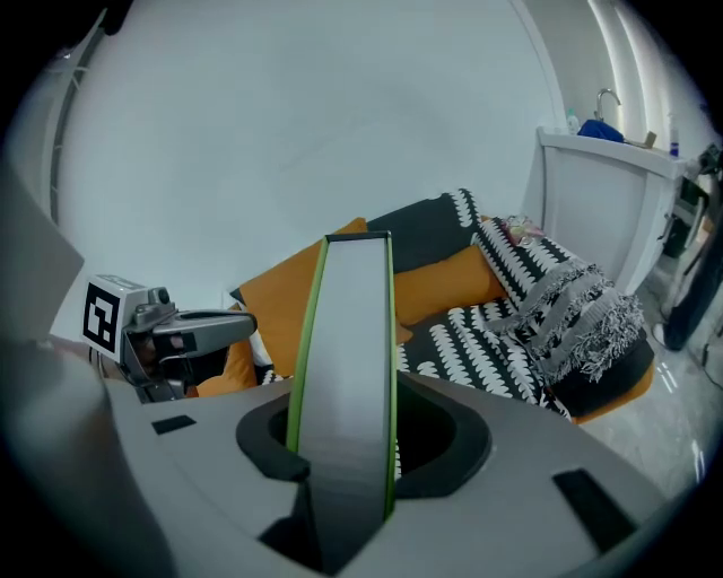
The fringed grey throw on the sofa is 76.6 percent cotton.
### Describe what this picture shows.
A fisheye view from a gripper looks towards a white wall and a sofa covered with patterned fabric and cushions, with another gripper on the left and a white counter on the right.

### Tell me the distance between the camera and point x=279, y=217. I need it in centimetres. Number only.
53.7

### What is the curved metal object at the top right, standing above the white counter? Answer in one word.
Faucet

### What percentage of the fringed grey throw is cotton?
The fringed grey throw is 76.6 percent cotton.

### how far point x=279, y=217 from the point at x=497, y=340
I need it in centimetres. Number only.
73.7

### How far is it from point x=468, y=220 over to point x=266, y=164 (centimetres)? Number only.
66.8

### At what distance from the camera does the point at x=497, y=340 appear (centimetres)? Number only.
32.6

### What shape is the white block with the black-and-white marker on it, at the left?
It is shaped like a cube.

